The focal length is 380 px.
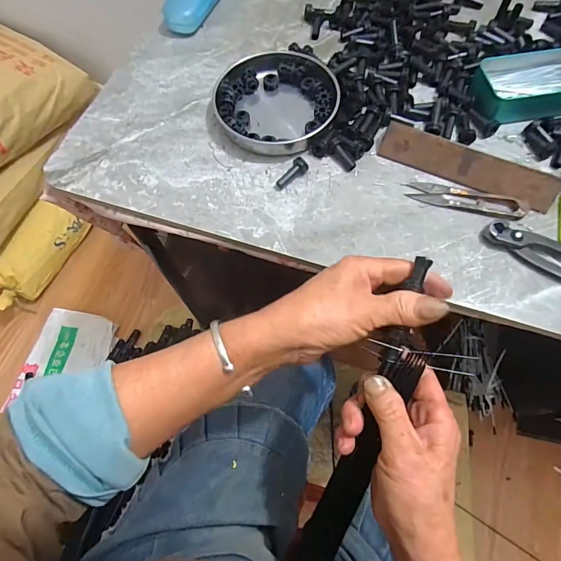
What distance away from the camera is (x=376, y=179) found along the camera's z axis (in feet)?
1.342

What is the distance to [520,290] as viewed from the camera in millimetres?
355

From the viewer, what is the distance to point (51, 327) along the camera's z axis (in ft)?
3.754

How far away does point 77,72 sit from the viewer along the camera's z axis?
3.524ft

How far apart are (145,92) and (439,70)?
0.366 metres

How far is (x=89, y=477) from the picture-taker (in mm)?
239

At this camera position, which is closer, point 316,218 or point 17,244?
point 316,218

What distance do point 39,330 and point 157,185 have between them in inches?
39.86

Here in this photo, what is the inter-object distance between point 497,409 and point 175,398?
3.487 feet

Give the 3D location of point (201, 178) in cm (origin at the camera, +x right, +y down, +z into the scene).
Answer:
(-8.6, -11.3, 41.4)

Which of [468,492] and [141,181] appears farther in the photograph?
[468,492]

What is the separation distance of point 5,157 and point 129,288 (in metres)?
0.477

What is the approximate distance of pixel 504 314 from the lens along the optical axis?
34.6 centimetres

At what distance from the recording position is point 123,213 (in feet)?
1.339

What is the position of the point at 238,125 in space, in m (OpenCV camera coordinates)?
(-0.048, -0.174, 0.421)

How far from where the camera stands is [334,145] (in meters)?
0.415

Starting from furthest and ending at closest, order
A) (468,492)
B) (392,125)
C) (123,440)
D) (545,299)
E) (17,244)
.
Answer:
(17,244)
(468,492)
(392,125)
(545,299)
(123,440)

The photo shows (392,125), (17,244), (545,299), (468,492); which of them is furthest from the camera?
(17,244)

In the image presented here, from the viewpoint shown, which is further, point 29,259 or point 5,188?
point 29,259

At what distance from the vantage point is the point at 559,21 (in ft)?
1.627

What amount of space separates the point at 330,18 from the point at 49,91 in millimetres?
881

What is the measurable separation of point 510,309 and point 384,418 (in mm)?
175

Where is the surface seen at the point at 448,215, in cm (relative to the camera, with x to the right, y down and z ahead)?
(17.5, -6.7, 39.1)
